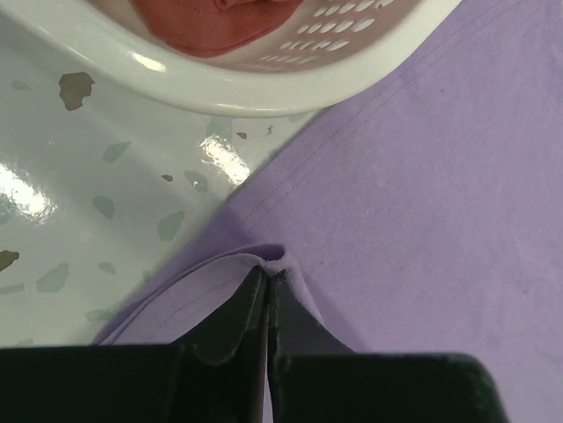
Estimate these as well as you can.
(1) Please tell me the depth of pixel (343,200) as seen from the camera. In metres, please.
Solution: About 0.206 metres
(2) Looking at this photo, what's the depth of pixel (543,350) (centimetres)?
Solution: About 30.2 centimetres
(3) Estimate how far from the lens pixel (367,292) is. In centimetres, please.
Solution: About 22.6 centimetres
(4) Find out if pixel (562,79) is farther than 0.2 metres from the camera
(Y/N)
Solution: Y
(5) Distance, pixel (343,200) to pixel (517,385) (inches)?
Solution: About 9.9 inches
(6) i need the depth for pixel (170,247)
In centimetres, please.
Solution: About 18.0 centimetres
